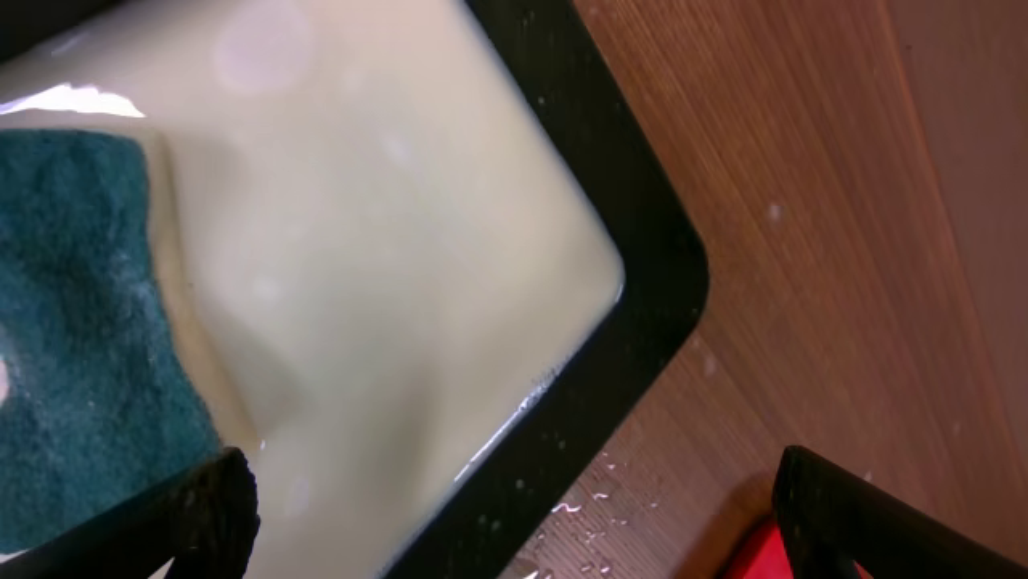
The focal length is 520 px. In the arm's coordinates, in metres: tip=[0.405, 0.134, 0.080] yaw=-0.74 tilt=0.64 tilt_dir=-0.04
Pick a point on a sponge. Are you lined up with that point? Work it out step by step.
Sponge: at (105, 418)
Where the gripper would land if lowered vertically: (381, 378)
Error right in the picture ≈ -0.071 m
Error up in the picture ≈ 0.000 m
Picture right, in the arm's axes = (cos(yaw), sin(yaw)) = (cos(-0.74), sin(-0.74)) = (0.738, -0.674)
Picture up, in the arm's axes = (-sin(yaw), cos(yaw)) = (0.674, 0.738)
Move = error right × picture right + error up × picture up = -0.071 × (0.738, -0.674) + 0.000 × (0.674, 0.738) = (-0.052, 0.048) m
Target = tip + move = (0.405, 0.134) + (-0.052, 0.048) = (0.353, 0.182) m
Length of the move = √((-0.052)² + 0.048²) = 0.071 m
Lined up (within 0.02 m)? 0.071 ≥ 0.02, so no
